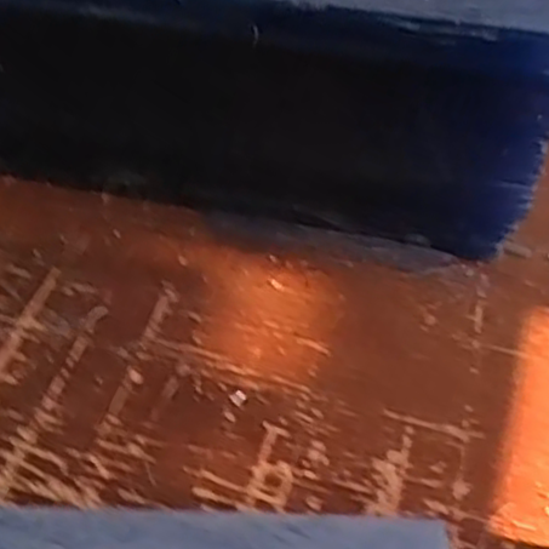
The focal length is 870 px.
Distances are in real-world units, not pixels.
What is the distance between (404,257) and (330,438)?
5.66 inches

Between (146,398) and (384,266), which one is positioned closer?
(146,398)

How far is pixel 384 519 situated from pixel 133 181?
27.1 cm

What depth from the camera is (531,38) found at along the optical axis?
0.449 m

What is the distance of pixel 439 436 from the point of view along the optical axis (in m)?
0.465

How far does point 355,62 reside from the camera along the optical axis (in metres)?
0.483

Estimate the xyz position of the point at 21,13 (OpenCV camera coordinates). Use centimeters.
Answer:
(-14.6, -15.0, 49.5)

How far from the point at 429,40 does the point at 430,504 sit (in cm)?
23.5

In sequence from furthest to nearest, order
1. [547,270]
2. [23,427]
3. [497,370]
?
[547,270] > [497,370] > [23,427]

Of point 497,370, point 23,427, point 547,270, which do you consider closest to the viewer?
point 23,427

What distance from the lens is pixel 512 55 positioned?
45.5 centimetres

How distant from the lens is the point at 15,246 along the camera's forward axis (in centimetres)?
53.5

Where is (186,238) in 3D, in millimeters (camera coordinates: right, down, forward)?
(-56, -23, 553)

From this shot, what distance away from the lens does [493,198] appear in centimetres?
52.6

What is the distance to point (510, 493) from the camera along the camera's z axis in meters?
0.445

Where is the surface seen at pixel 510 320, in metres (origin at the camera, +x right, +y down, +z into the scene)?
(0.138, 0.027, 0.527)

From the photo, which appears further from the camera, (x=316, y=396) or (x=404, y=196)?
(x=404, y=196)

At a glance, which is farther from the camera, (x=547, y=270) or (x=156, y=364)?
(x=547, y=270)

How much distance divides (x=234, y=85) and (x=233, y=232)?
97 millimetres

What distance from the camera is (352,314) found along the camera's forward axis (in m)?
0.517

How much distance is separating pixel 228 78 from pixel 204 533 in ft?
0.848

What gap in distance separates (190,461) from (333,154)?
0.680ft

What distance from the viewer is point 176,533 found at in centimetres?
39.5
